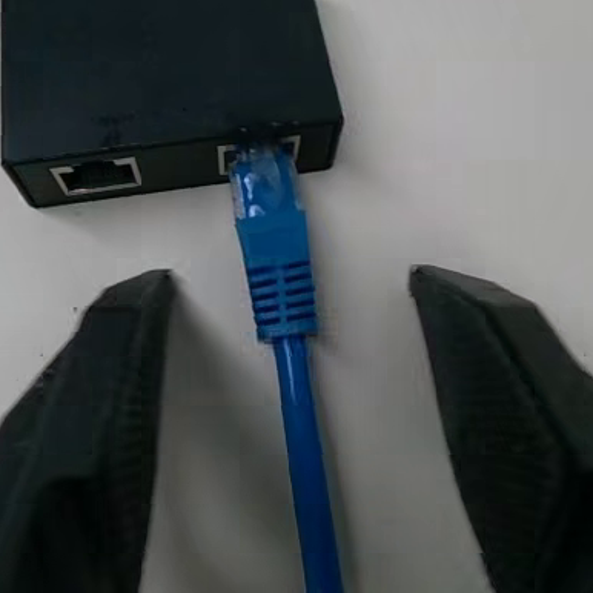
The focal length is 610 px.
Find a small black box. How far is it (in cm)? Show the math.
Pixel: (155, 49)
Opposite edges: (3, 81), (323, 41)
Span in the image = √((323 - 3)² + (81 - 41)²) = 322 px
Real span ≈ 5.4 cm
Distance = focal length · real span / span in the image = 610 · 5.4 / 322 = 10.2 cm
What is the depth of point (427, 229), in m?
0.111
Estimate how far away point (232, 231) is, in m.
0.110
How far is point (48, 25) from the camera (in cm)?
10.3
